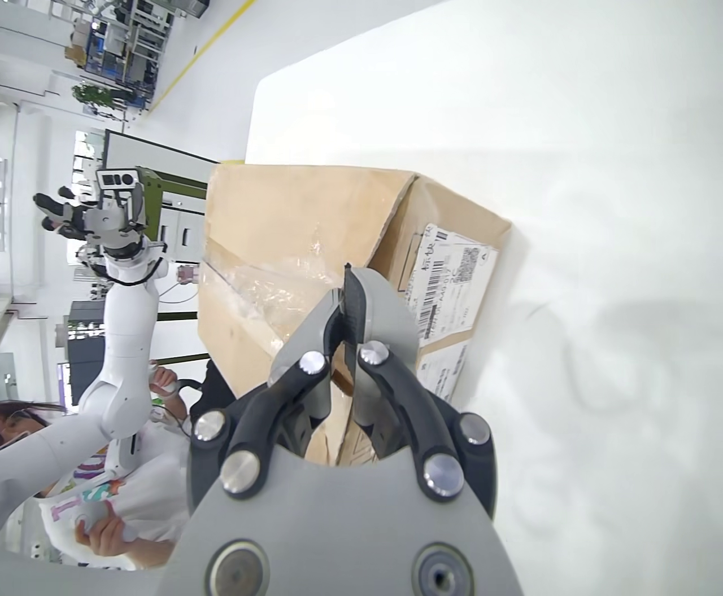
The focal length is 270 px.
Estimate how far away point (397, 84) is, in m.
0.326
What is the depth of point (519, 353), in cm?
23.4
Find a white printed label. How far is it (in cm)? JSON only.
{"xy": [438, 371], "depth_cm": 23.2}
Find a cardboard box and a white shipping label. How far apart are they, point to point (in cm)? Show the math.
Cardboard box: pixel (284, 230), depth: about 18.8 cm
White shipping label: pixel (453, 267), depth: about 18.7 cm
Difference across the image: about 12.1 cm
Depth difference = 18.8 - 18.7 = 0.1 cm
Distance = sqrt(difference across the image^2 + depth difference^2) = sqrt(12.1^2 + 0.1^2) = 12.1 cm
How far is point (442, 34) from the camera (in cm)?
27.9
